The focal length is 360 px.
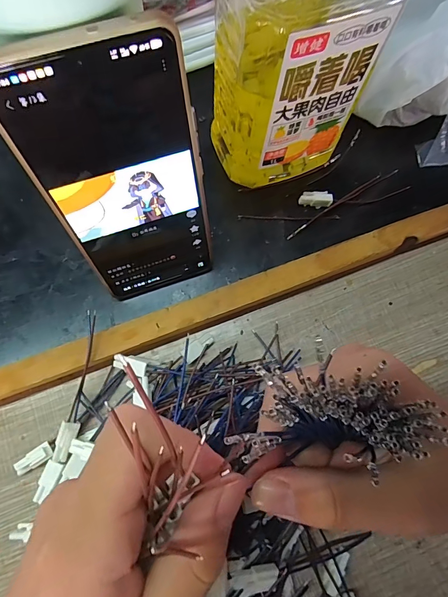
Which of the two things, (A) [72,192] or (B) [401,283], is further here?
(B) [401,283]

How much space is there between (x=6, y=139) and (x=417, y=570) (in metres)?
0.329

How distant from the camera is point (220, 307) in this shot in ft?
0.820

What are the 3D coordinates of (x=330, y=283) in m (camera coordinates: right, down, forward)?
(0.083, -0.011, 0.279)

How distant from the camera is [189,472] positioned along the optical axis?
130mm

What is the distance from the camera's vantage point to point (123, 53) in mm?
135

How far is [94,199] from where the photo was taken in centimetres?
18.6

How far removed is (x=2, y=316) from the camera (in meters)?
0.267

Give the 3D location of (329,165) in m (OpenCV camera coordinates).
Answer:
(0.091, -0.116, 0.312)

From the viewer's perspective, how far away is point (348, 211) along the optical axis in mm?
297

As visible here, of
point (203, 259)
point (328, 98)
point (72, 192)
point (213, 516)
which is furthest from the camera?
point (203, 259)

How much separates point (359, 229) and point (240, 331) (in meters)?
0.133

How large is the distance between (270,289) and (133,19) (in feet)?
0.558

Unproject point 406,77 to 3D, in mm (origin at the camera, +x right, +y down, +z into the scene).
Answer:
(141, -171, 277)

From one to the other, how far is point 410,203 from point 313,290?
123 mm

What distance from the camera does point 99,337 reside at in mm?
241

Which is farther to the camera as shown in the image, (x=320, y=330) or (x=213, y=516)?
(x=320, y=330)

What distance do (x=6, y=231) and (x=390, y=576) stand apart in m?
0.365

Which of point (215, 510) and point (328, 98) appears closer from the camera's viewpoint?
point (215, 510)

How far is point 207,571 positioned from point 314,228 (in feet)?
0.794

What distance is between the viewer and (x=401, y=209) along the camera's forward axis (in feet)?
1.014

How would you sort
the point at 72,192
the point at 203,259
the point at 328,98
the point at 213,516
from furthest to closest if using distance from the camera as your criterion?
the point at 203,259 > the point at 328,98 > the point at 72,192 > the point at 213,516

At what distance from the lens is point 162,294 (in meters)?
0.275
